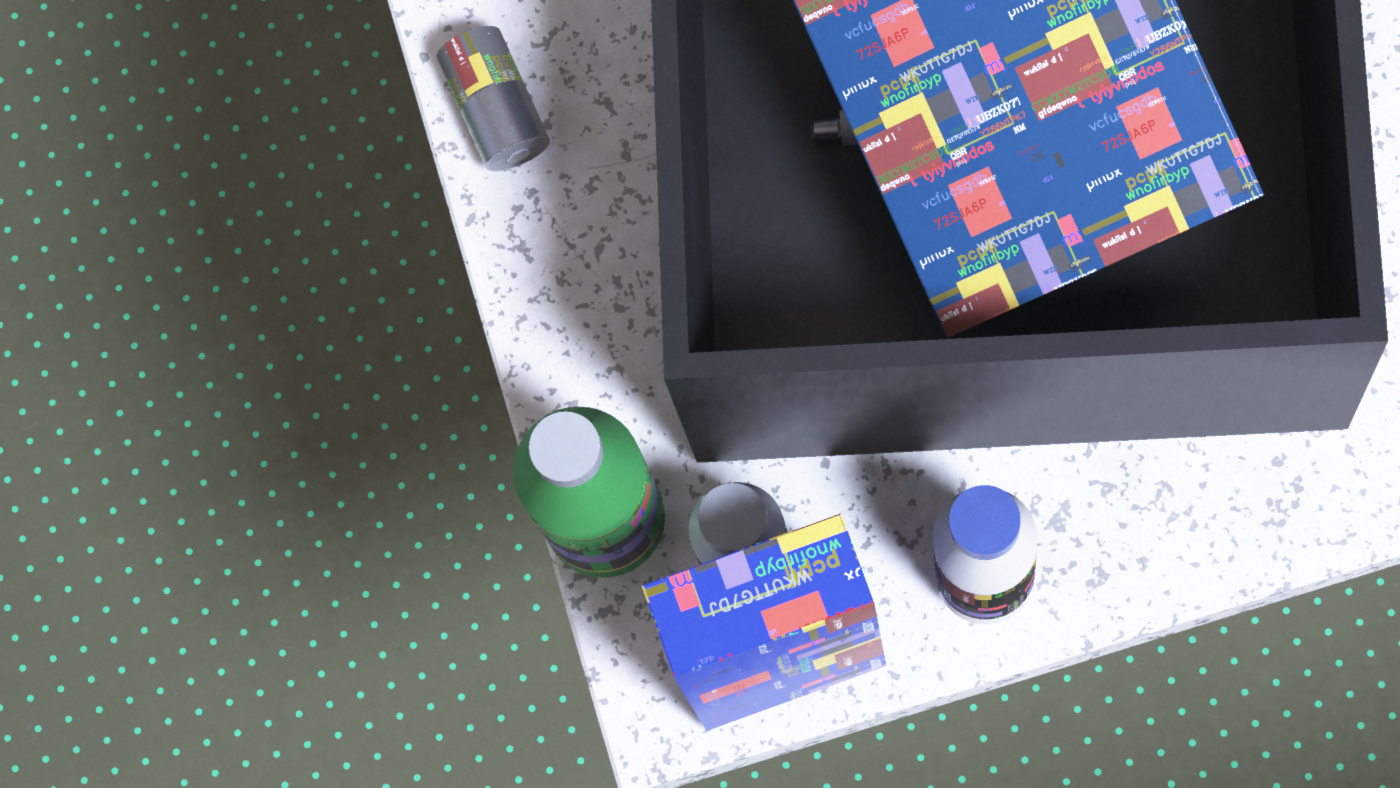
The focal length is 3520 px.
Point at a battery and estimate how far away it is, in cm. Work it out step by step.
Location: (493, 98)
Edge pixels: (463, 33), (522, 163)
Size in the image = sqrt((522 - 463)^2 + (163 - 33)^2) = 143 px
True size: about 6.7 cm
Depth = focal length * true size / size in the image = 3520 * 6.7 / 143 = 164.9 cm
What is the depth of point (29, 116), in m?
2.474
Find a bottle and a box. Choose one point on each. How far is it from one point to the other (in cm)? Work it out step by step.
Bottle: at (589, 491), depth: about 150.1 cm
Box: at (768, 623), depth: about 144.3 cm
Offset in the image plane: about 9.2 cm
Depth offset = 150.1 - 144.3 = 5.8 cm
Distance = sqrt(offset in the image plane^2 + depth offset^2) = sqrt(9.2^2 + 5.8^2) = 10.9 cm
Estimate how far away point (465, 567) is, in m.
2.376
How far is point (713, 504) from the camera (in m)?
1.538
